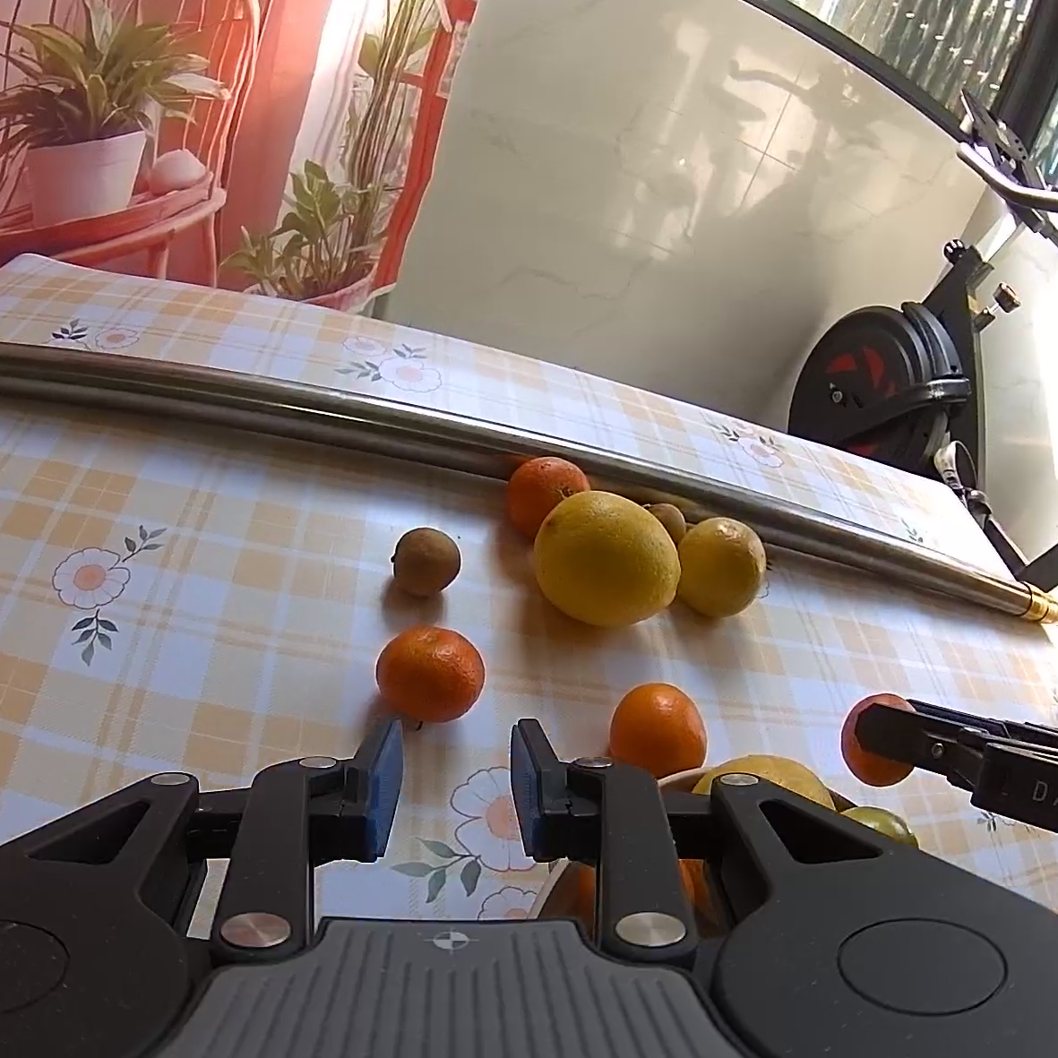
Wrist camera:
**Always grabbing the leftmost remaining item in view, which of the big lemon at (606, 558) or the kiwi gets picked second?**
the big lemon

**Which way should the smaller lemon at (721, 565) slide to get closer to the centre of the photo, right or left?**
left

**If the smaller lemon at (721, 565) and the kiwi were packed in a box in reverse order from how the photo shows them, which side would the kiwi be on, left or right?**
right

